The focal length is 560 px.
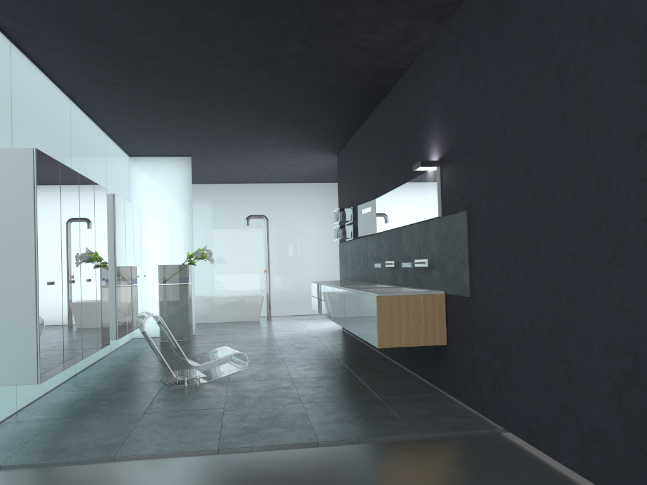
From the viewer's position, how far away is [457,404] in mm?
5456

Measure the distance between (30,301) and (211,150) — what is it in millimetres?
6646

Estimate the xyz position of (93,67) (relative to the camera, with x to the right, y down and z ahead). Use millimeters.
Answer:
(-2693, -2193, 6550)

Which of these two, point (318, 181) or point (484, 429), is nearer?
point (484, 429)

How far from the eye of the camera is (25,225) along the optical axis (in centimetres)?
524

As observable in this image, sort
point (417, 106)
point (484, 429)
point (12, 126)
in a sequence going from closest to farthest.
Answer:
point (484, 429) → point (12, 126) → point (417, 106)

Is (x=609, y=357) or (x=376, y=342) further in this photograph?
(x=376, y=342)

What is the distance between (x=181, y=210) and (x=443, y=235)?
7360 millimetres

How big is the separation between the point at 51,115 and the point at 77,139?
109 cm

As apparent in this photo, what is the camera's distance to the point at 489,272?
4.78 meters

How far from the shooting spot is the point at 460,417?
5.01m

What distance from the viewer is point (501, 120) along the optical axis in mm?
4484

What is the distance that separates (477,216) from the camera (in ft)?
16.4

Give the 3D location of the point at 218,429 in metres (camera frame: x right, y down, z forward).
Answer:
(-0.90, 1.51, 4.82)

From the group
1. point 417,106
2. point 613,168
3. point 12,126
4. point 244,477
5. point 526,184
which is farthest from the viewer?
point 417,106

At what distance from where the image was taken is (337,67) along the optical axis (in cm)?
679

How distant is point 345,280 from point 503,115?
6.78 m

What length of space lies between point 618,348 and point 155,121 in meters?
7.78

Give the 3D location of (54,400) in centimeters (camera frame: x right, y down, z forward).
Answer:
(-294, 159, 611)

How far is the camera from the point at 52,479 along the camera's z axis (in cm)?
383

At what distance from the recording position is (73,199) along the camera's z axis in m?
6.40

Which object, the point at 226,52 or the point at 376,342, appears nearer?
the point at 376,342

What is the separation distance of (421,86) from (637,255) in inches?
158
